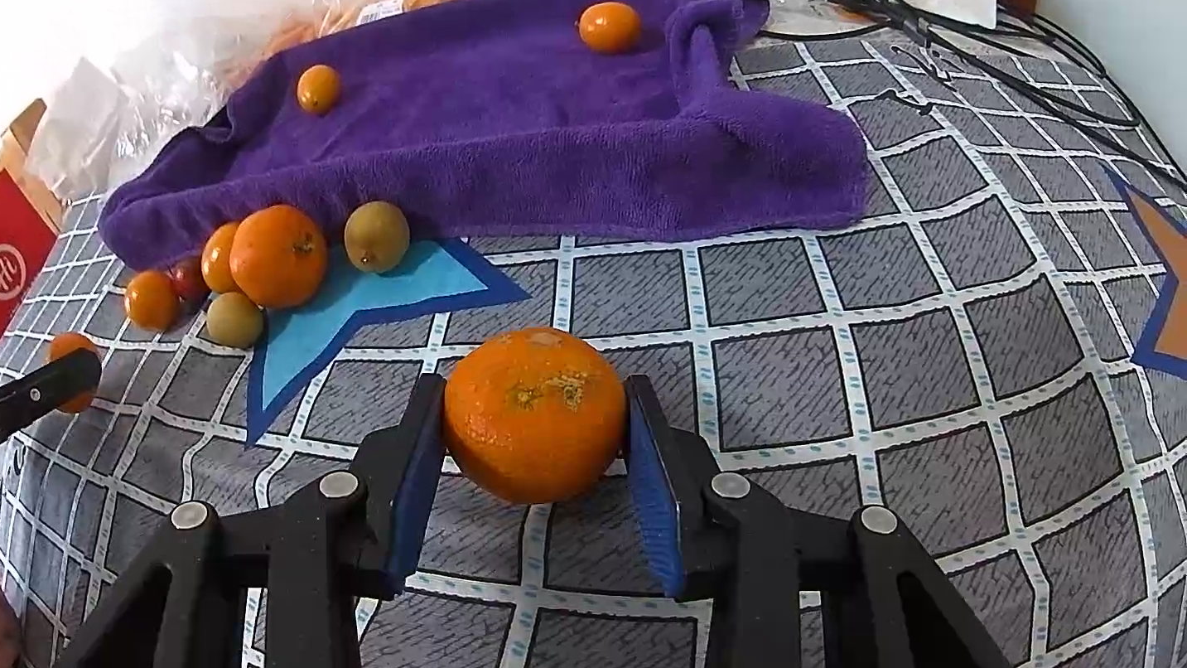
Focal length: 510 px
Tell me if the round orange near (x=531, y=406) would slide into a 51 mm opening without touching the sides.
Yep.
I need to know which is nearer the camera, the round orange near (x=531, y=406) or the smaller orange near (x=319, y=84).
The round orange.
